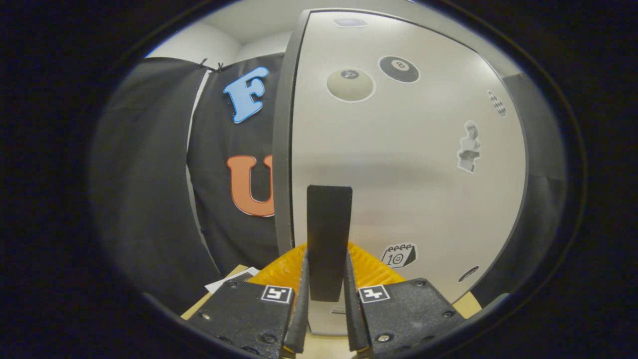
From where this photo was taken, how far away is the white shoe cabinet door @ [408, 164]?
13.7 centimeters
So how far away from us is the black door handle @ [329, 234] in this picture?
11.5 centimeters
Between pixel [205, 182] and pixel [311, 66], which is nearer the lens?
pixel [311, 66]
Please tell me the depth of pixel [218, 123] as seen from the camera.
66.2 centimeters
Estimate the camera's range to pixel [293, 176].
15.4 centimeters
